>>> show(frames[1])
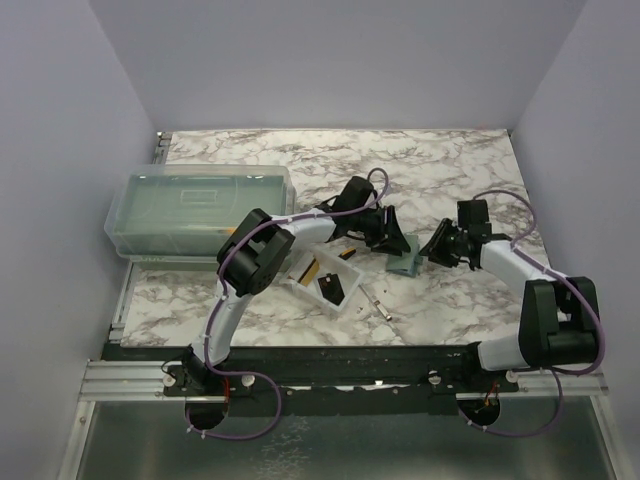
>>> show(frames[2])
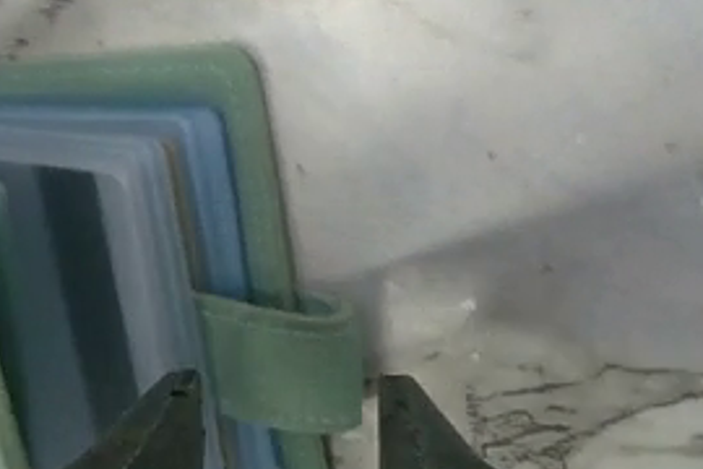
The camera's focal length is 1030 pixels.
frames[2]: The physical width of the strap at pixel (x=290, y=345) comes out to 1 inch.
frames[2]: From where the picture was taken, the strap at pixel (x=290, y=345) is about 6 inches away.
